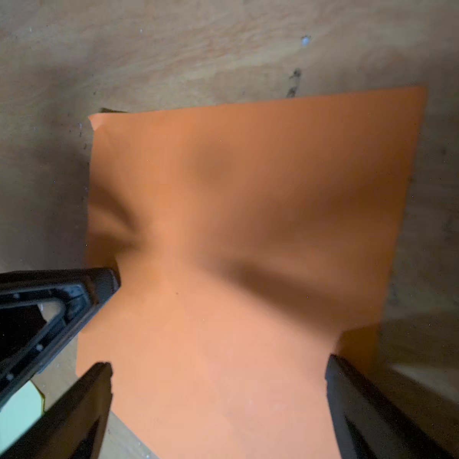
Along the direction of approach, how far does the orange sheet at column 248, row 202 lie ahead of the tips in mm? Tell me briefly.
48 mm.

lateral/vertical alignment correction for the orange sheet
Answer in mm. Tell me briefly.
Jog 15 mm to the right and 45 mm up.

